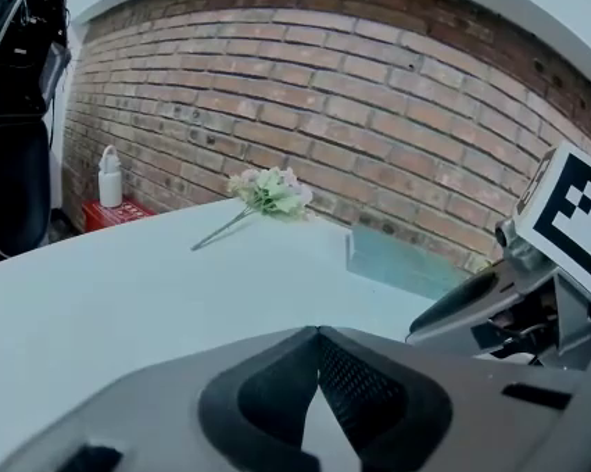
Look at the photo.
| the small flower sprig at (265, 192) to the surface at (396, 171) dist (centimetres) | 31.0 |
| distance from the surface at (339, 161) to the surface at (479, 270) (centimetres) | 47.8 |
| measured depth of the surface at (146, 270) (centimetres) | 18.4 |
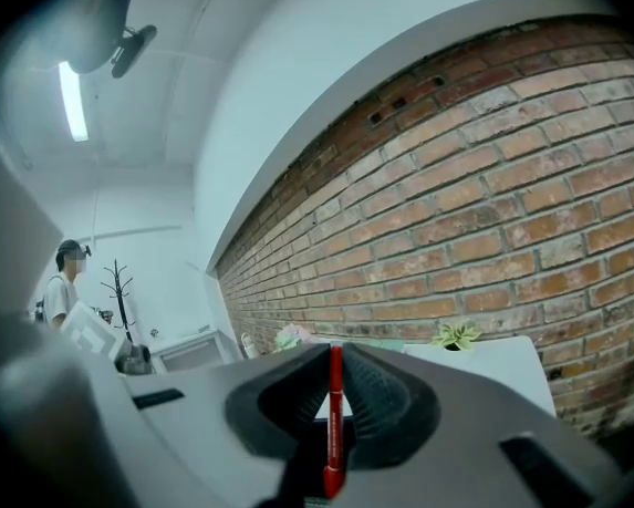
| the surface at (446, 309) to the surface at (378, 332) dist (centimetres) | 21.6 |
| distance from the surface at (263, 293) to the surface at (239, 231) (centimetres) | 51.0 |
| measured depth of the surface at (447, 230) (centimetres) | 29.8 |
